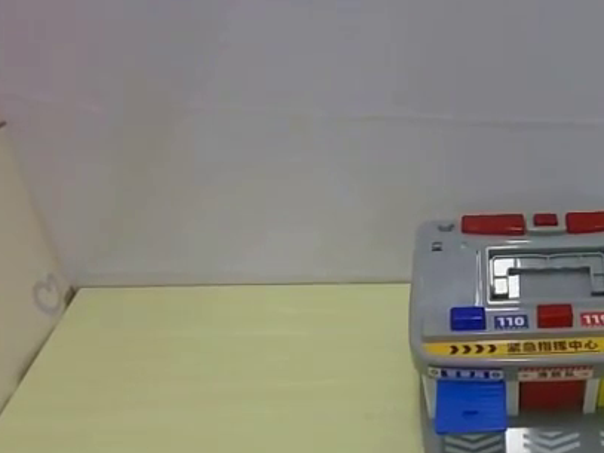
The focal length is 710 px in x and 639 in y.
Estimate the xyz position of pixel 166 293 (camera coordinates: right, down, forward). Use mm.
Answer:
(-152, 88, 898)

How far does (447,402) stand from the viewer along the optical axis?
0.53 meters

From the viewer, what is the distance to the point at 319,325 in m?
0.81

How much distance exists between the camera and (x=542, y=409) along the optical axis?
593mm

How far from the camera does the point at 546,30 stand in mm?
598

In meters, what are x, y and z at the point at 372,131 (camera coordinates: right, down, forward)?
(0.064, -0.096, 0.667)

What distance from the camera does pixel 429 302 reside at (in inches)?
22.35

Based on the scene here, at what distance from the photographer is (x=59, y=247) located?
0.85 m

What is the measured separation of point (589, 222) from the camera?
582mm

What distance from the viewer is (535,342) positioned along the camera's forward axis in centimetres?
52.7

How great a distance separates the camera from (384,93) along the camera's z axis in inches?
25.79

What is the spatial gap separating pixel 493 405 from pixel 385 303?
12.93 inches

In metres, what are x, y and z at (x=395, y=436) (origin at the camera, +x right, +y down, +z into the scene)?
(0.080, 0.213, 0.638)
